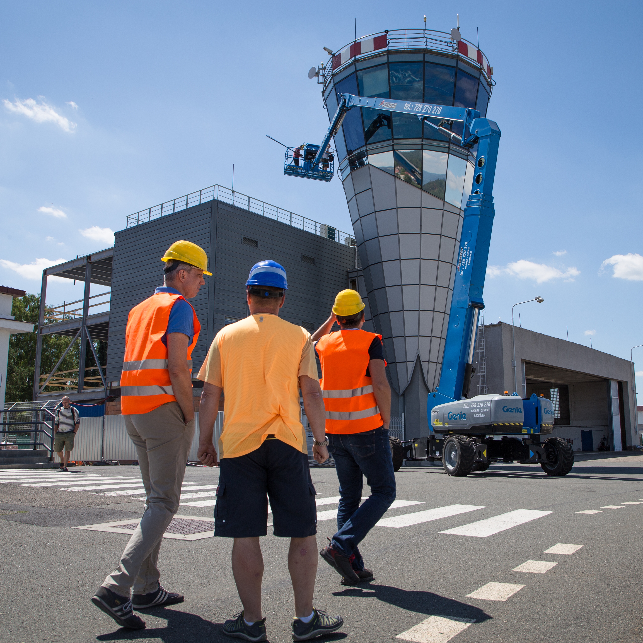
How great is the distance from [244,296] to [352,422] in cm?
2234

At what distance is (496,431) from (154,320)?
477 inches

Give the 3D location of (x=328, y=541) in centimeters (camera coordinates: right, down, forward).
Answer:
(6, 190, 491)

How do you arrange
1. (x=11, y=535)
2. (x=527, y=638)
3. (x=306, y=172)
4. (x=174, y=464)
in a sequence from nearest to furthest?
(x=527, y=638) < (x=174, y=464) < (x=11, y=535) < (x=306, y=172)

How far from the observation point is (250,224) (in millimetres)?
25688

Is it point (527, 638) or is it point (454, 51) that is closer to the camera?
point (527, 638)

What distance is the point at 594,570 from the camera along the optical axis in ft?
13.1

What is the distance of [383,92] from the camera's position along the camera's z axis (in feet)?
82.5

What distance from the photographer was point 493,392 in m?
32.4

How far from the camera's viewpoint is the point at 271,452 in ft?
9.21

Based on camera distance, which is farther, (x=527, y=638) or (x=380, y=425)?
(x=380, y=425)

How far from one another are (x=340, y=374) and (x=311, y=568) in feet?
5.48

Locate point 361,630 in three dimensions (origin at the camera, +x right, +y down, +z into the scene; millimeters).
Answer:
(198, 1535, 2822)

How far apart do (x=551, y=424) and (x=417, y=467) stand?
6.99 metres

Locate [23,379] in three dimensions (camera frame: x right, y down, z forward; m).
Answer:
(-27.75, 5.37, 53.00)

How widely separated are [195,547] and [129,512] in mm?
2375

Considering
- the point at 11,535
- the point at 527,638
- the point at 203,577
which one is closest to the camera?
the point at 527,638

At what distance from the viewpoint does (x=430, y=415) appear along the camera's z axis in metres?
16.3

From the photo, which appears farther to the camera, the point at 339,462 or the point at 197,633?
the point at 339,462

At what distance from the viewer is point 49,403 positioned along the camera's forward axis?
2245 centimetres

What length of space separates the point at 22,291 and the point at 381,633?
30.3 meters

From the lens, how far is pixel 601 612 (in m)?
3.08

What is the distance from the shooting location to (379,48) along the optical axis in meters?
25.0
